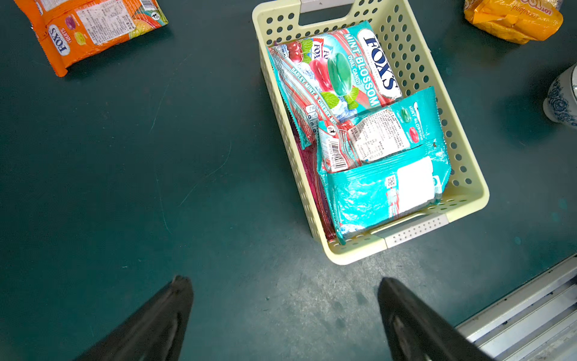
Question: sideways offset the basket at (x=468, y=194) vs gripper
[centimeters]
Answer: Around 22.7 cm to the right.

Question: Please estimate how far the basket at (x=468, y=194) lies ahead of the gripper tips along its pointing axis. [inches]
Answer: About 5.9 in along the axis.

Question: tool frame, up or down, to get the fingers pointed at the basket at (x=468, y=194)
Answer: You'd move down.

